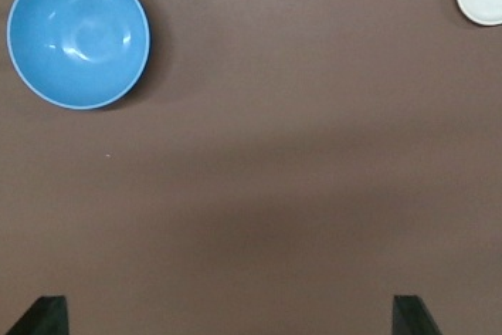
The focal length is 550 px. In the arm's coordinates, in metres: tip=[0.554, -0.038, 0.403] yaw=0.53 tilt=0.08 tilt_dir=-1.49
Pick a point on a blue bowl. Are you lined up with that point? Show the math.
Blue bowl: at (78, 26)
Going straight down, the gripper lands at: (270, 96)
Error right in the image ≈ -0.190 m
Error up in the image ≈ 0.075 m
Image right, in the arm's axes = (cos(yaw), sin(yaw)) = (cos(0.53), sin(0.53)) = (0.863, 0.506)
Image up, in the arm's axes = (-sin(yaw), cos(yaw)) = (-0.506, 0.863)
Move = error right × image right + error up × image up = -0.190 × (0.863, 0.506) + 0.075 × (-0.506, 0.863) = (-0.202, -0.031) m
New position = tip + move = (0.554, -0.038) + (-0.202, -0.031) = (0.352, -0.069) m
Distance to move = √((-0.202)² + (-0.031)²) = 0.204 m
Lined up (within 0.02 m)? 0.204 ≥ 0.02, so no
